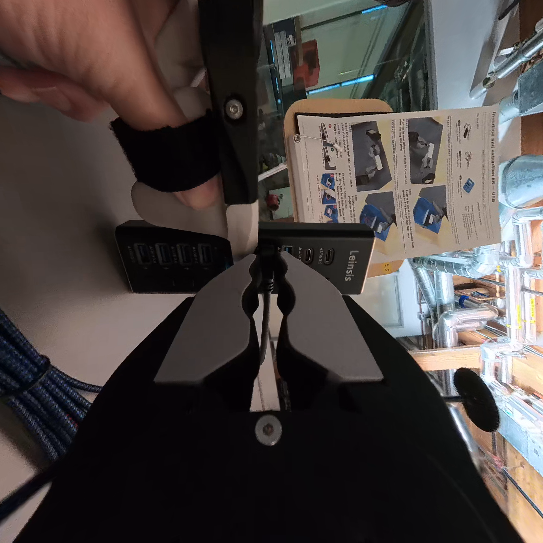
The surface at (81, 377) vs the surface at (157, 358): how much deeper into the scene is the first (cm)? 5.1 centimetres
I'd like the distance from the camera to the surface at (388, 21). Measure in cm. 336.2 centimetres
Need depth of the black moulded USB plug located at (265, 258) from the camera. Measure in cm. 13.9 centimetres
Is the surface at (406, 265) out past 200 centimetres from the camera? yep
